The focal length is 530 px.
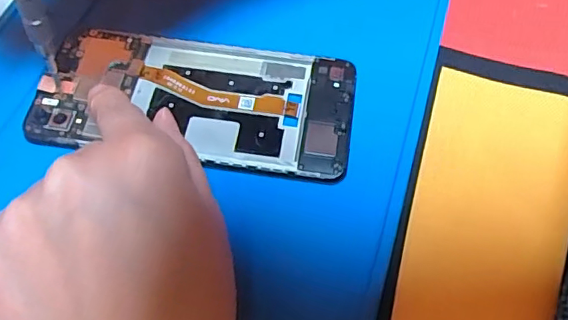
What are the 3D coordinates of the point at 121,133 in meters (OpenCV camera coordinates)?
(-0.057, -0.009, 0.186)

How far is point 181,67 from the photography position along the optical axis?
0.885ft

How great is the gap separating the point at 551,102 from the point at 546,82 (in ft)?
0.045

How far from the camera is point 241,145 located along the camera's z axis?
246 millimetres

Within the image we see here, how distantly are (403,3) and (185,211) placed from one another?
191 mm

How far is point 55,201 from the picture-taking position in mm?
168

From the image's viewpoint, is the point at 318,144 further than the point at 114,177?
Yes

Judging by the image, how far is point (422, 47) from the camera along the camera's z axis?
28.1 centimetres

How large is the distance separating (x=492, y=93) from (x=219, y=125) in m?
0.140

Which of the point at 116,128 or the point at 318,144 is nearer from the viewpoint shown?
the point at 116,128

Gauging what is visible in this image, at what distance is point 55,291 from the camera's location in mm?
164

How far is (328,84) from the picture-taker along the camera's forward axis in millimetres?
261

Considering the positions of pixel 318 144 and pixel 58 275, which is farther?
pixel 318 144

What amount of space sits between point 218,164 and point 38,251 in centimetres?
9.0

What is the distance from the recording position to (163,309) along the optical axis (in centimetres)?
16.5

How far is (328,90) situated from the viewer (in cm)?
25.9

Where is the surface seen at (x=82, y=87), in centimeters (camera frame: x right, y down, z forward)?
(-9.7, -3.5, 25.6)

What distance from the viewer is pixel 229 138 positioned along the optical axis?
0.248 metres

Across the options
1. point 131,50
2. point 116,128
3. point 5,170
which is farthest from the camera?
point 131,50

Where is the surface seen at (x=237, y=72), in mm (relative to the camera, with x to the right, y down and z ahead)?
(-23, -44, 269)

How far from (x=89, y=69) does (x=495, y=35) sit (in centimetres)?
21.6

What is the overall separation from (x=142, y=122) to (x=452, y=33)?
0.592 feet

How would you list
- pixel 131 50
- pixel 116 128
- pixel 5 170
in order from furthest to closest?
1. pixel 131 50
2. pixel 5 170
3. pixel 116 128
